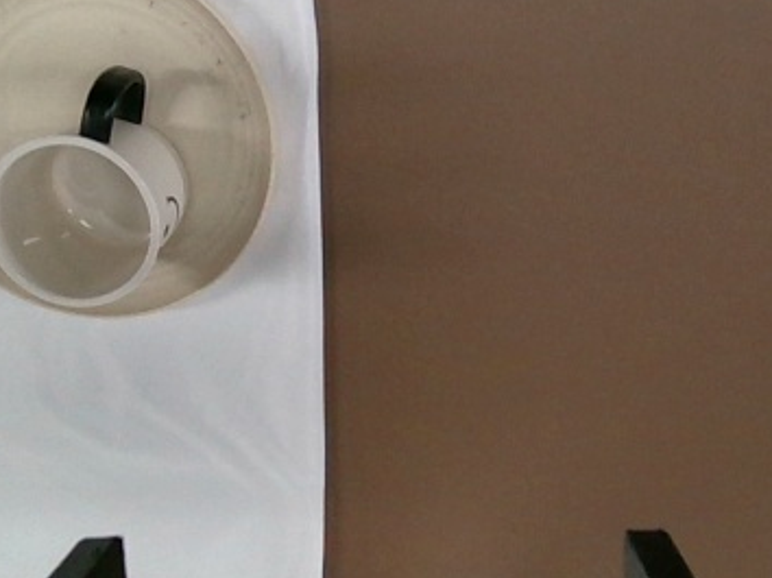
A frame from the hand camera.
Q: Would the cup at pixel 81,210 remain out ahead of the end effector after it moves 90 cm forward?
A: No.
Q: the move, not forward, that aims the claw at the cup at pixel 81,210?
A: Needs 21.1 cm to the left and 3.5 cm up to point at the cup at pixel 81,210.
